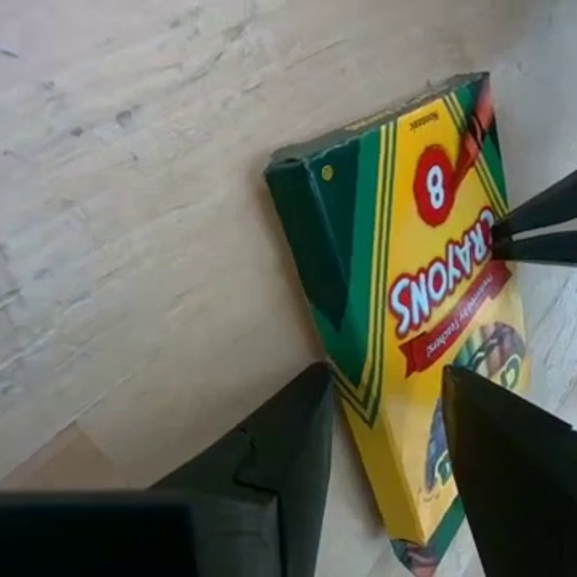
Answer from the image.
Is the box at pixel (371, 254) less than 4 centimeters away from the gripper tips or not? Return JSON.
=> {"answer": true}
